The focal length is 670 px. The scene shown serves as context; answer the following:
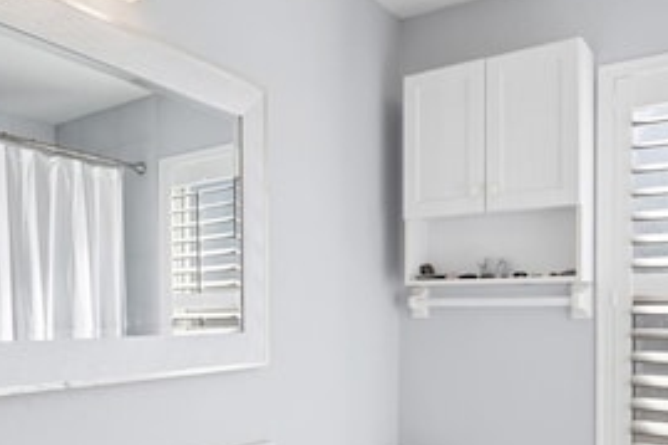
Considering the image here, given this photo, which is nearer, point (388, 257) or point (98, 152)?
point (98, 152)

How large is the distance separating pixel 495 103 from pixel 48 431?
6.07ft

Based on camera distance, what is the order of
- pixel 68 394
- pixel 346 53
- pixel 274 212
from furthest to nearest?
pixel 346 53 → pixel 274 212 → pixel 68 394

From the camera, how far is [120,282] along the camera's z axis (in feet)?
5.00

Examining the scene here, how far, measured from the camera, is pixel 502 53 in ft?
9.01

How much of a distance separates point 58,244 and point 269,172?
77 cm

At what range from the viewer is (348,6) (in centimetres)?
261

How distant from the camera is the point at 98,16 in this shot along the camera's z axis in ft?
4.98

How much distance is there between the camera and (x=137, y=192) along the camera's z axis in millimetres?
1599

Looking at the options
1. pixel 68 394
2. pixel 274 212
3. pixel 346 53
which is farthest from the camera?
pixel 346 53

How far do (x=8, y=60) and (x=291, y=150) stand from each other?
98cm

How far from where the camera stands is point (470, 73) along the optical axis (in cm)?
254

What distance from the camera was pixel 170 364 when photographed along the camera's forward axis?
63.4 inches

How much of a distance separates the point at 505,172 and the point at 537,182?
12cm

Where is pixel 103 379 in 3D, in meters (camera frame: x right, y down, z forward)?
(-0.52, 0.35, 1.43)

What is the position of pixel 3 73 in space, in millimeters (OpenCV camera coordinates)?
(-659, -287, 1334)

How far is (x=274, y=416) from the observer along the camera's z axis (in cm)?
200

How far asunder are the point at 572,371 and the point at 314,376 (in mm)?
952

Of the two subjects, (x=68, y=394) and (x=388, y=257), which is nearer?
(x=68, y=394)

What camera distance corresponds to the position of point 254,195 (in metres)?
1.96

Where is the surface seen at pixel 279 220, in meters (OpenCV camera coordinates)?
(-0.18, 0.00, 2.08)

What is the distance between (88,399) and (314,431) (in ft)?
3.12

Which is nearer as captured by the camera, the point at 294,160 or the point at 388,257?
the point at 294,160
